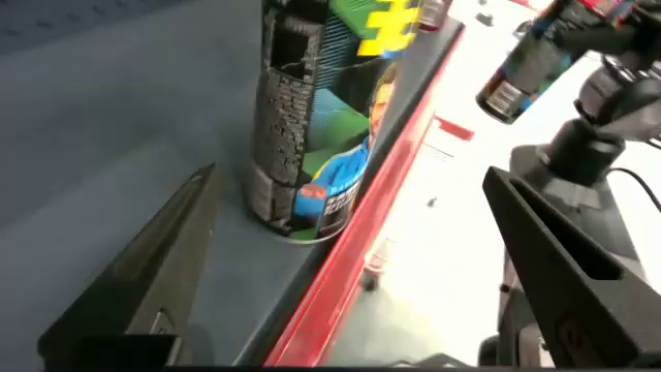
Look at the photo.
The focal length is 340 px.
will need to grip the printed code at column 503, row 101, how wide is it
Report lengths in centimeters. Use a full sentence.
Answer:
The width of the printed code at column 503, row 101 is 3.3 centimeters.
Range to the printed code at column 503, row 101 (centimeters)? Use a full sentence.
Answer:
Along the camera's viewing axis, the printed code at column 503, row 101 is 43.3 centimeters out.
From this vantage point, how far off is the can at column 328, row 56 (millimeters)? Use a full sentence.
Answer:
From the viewpoint of this photo, the can at column 328, row 56 is 135 millimeters away.
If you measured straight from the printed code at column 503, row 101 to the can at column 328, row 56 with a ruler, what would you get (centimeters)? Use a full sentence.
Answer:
A straight line from the printed code at column 503, row 101 to the can at column 328, row 56 would be 37.8 centimeters long.
